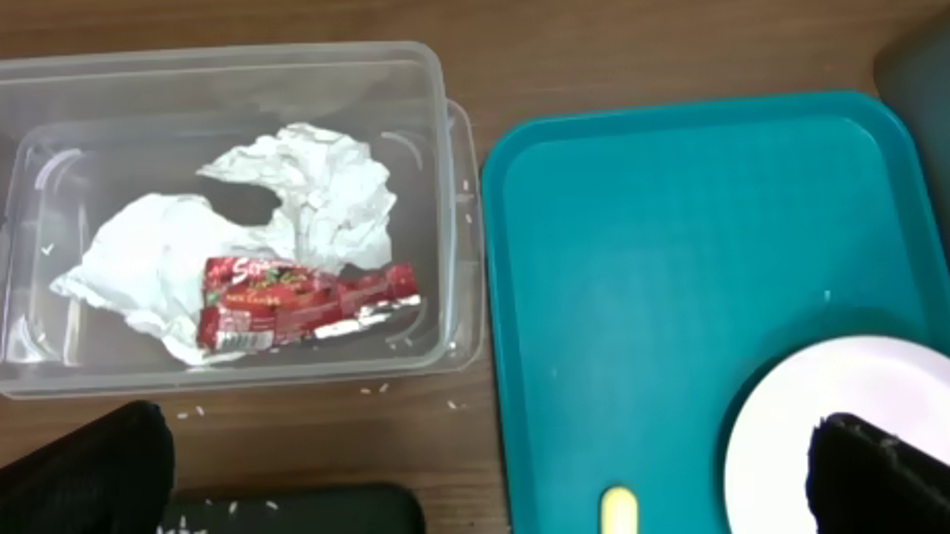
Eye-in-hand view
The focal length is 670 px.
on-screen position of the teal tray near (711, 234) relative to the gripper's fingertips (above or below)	above
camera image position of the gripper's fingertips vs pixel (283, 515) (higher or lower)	higher
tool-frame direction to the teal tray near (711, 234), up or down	down
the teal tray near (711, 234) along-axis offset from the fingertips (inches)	13.2
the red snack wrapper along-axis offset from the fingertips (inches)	11.0
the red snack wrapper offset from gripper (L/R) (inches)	left: 5.4
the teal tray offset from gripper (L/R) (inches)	right: 5.9
